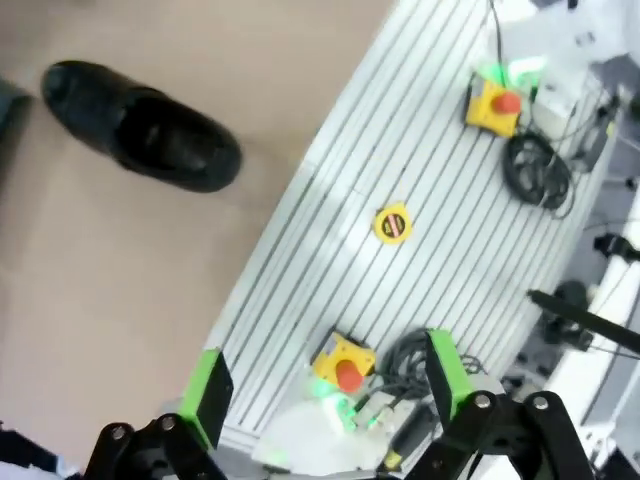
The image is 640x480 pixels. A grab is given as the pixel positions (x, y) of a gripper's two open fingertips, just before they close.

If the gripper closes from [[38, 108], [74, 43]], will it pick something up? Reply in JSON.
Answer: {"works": false, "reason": "off_balance"}

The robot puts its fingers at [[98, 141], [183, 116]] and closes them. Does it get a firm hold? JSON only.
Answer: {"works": false, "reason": "finger_hits_object"}

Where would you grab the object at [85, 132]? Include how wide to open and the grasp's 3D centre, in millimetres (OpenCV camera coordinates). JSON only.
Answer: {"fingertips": [[119, 171], [154, 83]], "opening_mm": 89, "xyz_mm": [-174, -111, 297]}

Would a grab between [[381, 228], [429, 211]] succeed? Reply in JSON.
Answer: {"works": false, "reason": "finger_hits_object"}

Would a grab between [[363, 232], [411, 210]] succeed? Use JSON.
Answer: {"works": true}

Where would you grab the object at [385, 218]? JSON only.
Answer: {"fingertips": [[380, 245], [399, 197]]}

